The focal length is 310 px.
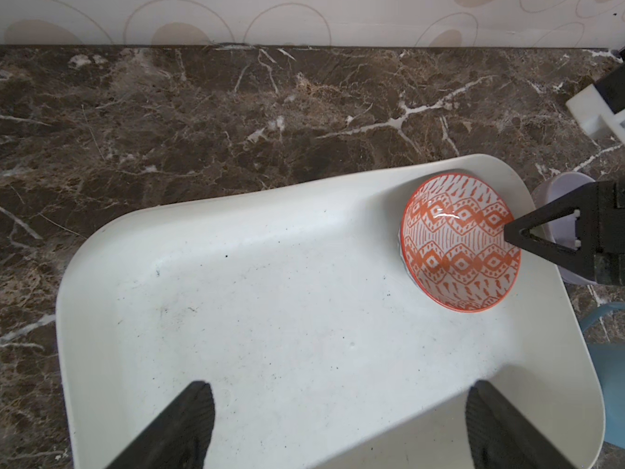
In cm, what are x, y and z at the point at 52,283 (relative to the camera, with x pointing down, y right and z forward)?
(3.3, -19.0, 25.1)

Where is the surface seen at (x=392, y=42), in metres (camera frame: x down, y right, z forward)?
(-0.228, 0.104, 0.383)

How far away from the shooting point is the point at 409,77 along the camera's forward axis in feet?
1.222

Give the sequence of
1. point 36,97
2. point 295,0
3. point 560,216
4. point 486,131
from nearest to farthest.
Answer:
1. point 560,216
2. point 36,97
3. point 295,0
4. point 486,131

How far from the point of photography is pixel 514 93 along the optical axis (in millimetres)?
412

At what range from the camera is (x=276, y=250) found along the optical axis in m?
0.288

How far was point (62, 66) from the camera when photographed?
0.930 feet

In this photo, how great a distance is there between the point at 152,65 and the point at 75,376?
0.250 metres

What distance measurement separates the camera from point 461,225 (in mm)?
295

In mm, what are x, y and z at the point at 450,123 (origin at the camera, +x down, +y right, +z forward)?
(-130, 174, 373)

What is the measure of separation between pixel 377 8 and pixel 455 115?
149 millimetres

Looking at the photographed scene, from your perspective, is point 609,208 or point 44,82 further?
point 44,82

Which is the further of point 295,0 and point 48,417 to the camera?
point 295,0

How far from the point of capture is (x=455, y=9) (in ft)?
1.188

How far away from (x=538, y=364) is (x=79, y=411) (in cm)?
36.4

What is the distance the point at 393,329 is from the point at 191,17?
1.114 ft

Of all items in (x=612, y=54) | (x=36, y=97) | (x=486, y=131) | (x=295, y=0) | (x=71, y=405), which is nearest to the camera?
(x=71, y=405)

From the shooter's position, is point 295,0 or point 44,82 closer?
point 44,82

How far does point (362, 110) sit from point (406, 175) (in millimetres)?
124

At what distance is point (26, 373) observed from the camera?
237mm

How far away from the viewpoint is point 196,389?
0.303 feet

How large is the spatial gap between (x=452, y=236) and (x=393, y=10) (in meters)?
0.254

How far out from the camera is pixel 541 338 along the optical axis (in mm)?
289
